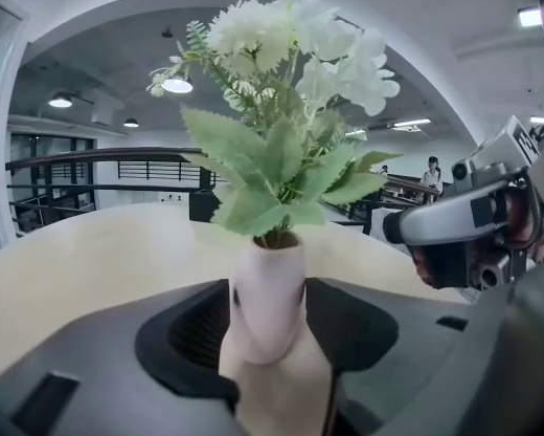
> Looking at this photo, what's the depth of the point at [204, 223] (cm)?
Somewhere near 41.9 cm.
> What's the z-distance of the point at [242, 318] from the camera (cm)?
11.7 cm.
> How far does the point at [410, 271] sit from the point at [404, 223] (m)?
My estimate is 0.304 m.
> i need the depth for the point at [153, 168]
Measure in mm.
Depth: 4206 mm.
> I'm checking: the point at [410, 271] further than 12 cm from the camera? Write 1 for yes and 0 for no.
1
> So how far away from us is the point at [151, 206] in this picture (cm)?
The point at [151, 206] sits about 48.3 cm away.
